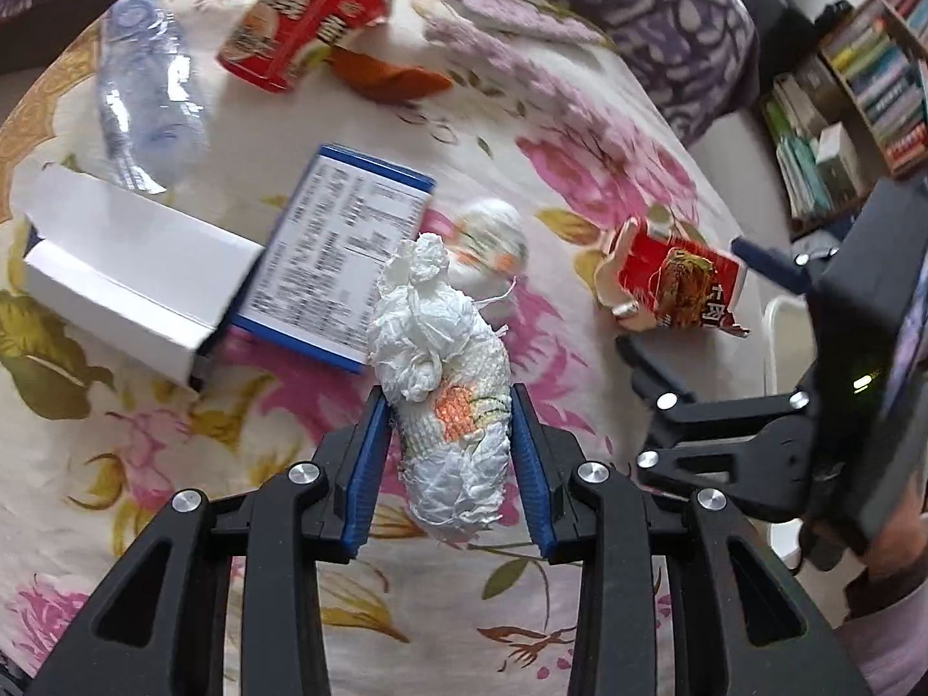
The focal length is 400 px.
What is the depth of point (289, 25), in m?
0.16
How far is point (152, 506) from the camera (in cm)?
12.1
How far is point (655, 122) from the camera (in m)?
0.28
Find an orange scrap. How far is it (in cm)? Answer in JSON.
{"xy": [386, 74], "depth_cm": 19.5}
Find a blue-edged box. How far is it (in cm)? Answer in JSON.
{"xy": [340, 253], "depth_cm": 15.9}
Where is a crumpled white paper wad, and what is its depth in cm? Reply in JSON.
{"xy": [441, 364], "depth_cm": 10.5}
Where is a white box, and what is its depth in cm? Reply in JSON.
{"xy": [132, 273], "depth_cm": 12.3}
